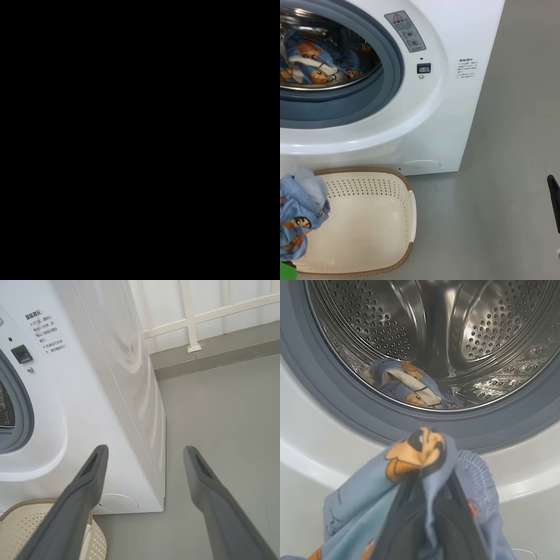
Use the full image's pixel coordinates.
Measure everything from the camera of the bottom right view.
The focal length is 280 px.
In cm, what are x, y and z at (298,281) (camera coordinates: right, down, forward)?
(-9.8, -11.2, 22.3)

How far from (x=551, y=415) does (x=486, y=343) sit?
1.085 ft

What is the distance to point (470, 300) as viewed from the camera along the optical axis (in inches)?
20.89

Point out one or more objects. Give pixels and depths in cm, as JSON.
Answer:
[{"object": "steel drum", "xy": [442, 304], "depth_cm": 53.7}]

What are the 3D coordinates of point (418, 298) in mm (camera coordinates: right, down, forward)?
(-2, -237, 533)

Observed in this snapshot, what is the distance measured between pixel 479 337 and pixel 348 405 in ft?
1.268

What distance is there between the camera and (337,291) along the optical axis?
18.07 inches

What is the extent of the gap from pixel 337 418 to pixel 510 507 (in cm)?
24.8

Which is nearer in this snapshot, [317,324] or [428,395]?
[317,324]

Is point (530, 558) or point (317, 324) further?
point (530, 558)

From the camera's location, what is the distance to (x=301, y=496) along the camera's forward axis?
1.108ft

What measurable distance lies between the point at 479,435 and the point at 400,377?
165mm

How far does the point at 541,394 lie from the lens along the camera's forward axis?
1.015 ft

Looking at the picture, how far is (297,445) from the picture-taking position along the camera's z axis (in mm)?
305

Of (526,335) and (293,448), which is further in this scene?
(526,335)

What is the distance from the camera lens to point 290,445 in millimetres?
303

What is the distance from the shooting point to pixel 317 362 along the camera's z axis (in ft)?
0.830

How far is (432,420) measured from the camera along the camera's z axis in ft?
1.120
